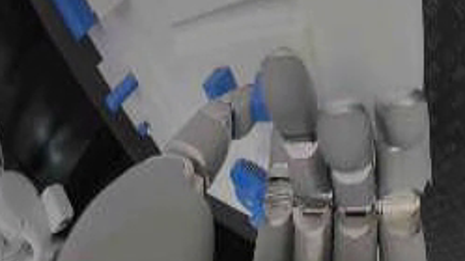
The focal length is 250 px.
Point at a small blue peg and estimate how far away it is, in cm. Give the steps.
Location: (249, 185)
Endpoints: (248, 159), (248, 215)
Size in pixels = 215 - 159 = 56 px
Real size ≈ 5.0 cm
Depth = focal length * real size / size in pixels = 250 * 5.0 / 56 = 22.3 cm
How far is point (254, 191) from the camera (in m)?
0.228
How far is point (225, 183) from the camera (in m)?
0.316
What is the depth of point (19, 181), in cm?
25.5
